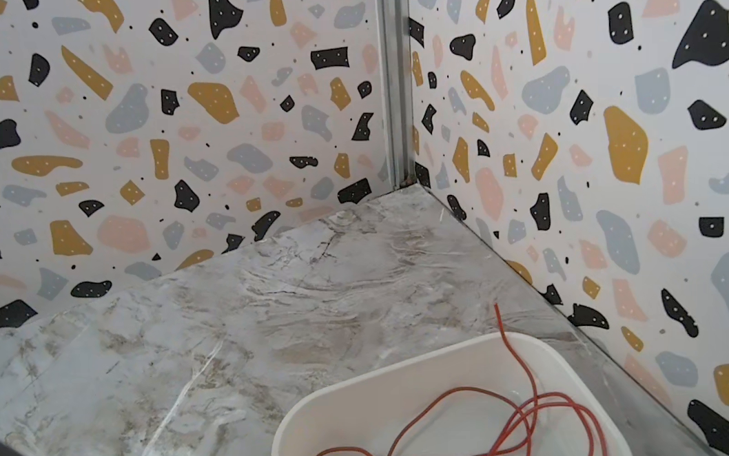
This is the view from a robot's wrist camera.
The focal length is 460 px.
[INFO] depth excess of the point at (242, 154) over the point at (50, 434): 23 cm
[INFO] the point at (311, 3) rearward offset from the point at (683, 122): 28 cm
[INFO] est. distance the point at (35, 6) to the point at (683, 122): 61 cm
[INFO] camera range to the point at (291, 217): 74 cm
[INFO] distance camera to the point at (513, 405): 39 cm
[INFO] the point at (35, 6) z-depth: 52 cm
